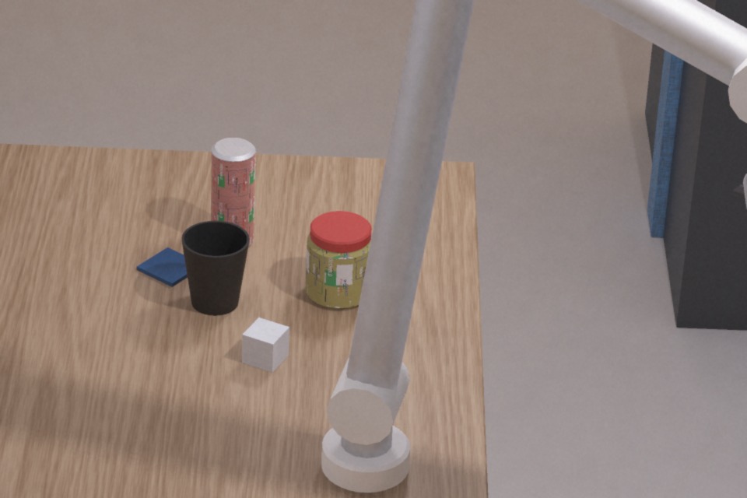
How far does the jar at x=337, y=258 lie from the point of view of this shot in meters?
The photo places the jar at x=337, y=258 at a depth of 3.19m.

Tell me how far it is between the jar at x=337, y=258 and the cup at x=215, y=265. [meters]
The Euclidean distance from the jar at x=337, y=258 to the cup at x=215, y=265 measures 0.14m.

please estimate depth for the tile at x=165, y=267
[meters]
From where the picture was taken, the tile at x=165, y=267 is about 3.28m away.

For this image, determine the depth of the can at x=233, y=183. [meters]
The camera sees the can at x=233, y=183 at a depth of 3.27m.

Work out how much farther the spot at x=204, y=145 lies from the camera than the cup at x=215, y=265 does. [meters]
The extra depth of the spot at x=204, y=145 over the cup at x=215, y=265 is 1.92m.

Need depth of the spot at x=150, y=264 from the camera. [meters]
From the look of it, the spot at x=150, y=264 is 3.29m from the camera.

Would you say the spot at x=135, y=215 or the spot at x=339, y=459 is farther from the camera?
Comparing the spot at x=339, y=459 and the spot at x=135, y=215, the more distant object is the spot at x=135, y=215.

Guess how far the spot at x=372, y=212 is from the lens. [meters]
From where the picture was taken, the spot at x=372, y=212 is about 3.42m away.

